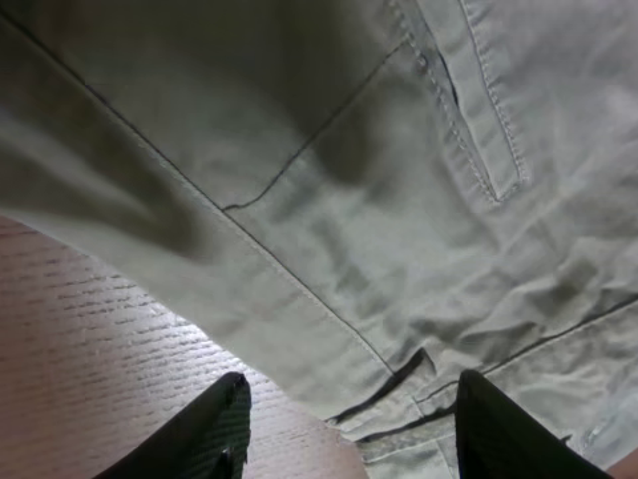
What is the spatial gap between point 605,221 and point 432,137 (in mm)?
97

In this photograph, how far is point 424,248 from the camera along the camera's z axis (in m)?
0.149

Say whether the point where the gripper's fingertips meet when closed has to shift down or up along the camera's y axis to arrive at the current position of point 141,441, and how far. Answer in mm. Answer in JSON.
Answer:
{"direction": "down", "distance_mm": 35}

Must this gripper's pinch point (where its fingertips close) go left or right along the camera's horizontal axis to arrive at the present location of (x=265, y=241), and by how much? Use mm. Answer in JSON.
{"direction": "left", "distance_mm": 20}

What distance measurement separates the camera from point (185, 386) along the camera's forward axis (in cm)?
14.5

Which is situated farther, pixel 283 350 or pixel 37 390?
pixel 283 350

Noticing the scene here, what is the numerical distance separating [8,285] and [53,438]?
5.6 cm

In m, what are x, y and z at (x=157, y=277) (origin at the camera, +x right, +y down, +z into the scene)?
(-0.045, 0.011, 0.124)

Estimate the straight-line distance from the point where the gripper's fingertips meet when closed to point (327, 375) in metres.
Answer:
0.075

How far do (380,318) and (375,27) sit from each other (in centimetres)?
10.0

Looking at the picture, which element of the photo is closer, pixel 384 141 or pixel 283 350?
pixel 384 141

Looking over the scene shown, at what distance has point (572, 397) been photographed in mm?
192

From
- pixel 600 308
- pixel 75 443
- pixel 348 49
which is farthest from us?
pixel 600 308

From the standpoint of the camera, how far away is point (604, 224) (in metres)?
0.172

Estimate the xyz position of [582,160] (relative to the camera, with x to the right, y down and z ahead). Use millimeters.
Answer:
(99, -30, 155)

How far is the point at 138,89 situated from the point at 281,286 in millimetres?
70

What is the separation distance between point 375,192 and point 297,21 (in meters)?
0.052

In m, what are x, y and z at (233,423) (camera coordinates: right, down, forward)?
(-0.017, 0.036, 0.086)

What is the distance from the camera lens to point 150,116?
0.102 meters

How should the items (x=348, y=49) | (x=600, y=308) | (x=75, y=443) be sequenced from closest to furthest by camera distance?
(x=348, y=49), (x=75, y=443), (x=600, y=308)

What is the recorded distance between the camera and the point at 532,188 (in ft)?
0.502

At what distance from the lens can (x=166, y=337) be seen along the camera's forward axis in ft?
0.441

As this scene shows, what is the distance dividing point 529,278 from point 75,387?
167 mm

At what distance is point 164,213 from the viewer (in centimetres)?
11.6

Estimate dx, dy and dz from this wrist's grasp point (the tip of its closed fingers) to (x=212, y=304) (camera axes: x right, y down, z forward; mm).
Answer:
(-37, -14, 39)

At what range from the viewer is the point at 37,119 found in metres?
0.097

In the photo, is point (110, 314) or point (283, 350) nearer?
point (110, 314)
